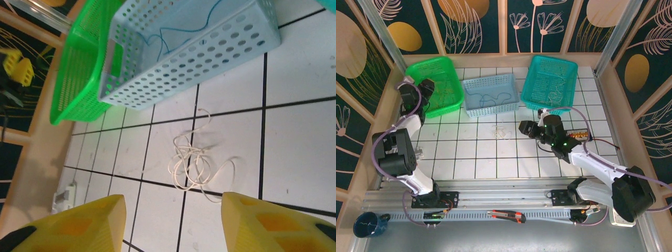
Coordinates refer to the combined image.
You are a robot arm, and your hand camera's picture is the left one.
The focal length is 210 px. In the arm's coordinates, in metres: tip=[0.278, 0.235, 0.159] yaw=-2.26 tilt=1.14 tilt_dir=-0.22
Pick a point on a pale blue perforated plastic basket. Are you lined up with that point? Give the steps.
Pale blue perforated plastic basket: pixel (210, 58)
Going straight down, the gripper lands at: (288, 217)
Error right in the picture: about -0.025 m
Error up in the picture: about 0.179 m
Picture right, in the arm's axes = (cos(yaw), sin(yaw)) = (cos(-2.26), sin(-2.26)) = (-0.636, -0.772)
Picture up, in the arm's axes = (-sin(yaw), cos(yaw)) = (0.772, -0.636)
Move = error right * picture right + error up * picture up = -0.025 * (-0.636, -0.772) + 0.179 * (0.772, -0.636) = (0.154, -0.095) m
Target = tip + move = (0.278, 0.235) + (0.154, -0.095) = (0.432, 0.140) m
Distance to move = sqrt(0.154^2 + (-0.095)^2) = 0.181 m
Lined up (within 0.02 m)? 0.181 >= 0.02, so no
